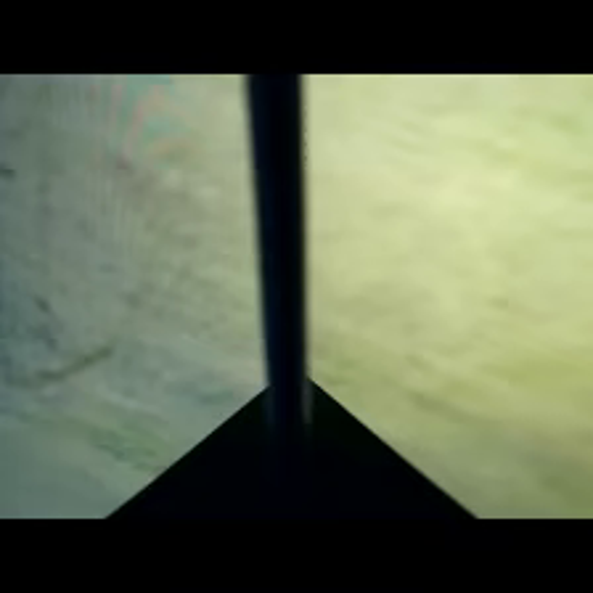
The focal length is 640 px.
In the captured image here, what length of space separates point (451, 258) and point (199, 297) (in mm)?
80

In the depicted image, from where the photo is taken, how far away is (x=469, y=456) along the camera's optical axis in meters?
0.176

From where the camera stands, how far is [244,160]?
7.30 inches

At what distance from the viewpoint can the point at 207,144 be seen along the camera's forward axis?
0.621ft

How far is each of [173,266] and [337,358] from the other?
0.201ft

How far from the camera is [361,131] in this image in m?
0.167

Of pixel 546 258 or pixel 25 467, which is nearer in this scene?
pixel 546 258

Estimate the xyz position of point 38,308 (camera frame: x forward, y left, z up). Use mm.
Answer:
(235, 88, -1)

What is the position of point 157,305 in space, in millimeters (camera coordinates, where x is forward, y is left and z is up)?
(211, 40, 0)

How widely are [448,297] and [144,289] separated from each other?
0.100 meters

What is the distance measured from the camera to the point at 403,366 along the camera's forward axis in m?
0.179

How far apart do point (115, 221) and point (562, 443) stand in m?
0.150

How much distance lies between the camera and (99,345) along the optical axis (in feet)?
0.744

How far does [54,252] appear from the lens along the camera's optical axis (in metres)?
0.225

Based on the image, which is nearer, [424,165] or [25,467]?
[424,165]

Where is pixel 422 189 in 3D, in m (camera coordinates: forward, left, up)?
(0.164, -0.037, 0.030)

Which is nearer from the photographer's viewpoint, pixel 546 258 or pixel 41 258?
pixel 546 258

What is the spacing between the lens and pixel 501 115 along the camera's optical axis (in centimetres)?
15.2

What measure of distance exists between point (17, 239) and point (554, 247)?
179 mm

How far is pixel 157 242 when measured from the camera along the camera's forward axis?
0.205m

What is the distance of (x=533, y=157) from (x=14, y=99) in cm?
16.7
